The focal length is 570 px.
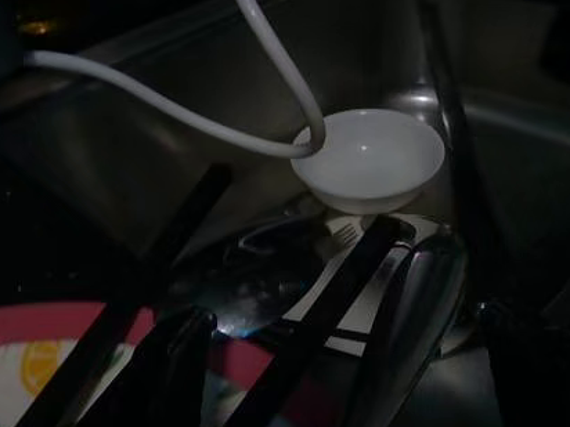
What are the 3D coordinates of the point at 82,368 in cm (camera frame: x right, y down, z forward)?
(-4.9, 3.7, 13.4)

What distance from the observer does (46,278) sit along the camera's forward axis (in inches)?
7.93

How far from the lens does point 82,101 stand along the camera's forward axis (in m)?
0.403

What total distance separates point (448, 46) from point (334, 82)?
136 millimetres

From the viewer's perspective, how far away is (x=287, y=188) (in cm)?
54.4

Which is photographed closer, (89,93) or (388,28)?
(89,93)

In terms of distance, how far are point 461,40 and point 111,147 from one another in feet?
1.262

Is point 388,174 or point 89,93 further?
point 388,174

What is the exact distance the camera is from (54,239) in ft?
0.726

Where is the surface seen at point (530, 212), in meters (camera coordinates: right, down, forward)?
(0.223, -0.002, 0.495)

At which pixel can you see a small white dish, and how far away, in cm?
(365, 155), 53.9 cm

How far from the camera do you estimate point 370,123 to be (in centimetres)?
56.9

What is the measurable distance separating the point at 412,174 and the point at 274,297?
0.398 m

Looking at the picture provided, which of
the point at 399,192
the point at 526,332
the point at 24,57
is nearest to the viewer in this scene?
the point at 526,332

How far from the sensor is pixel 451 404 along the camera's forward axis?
0.338 feet

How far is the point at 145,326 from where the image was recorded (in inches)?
5.39

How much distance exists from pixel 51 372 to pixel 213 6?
38.7 cm

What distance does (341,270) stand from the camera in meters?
0.131
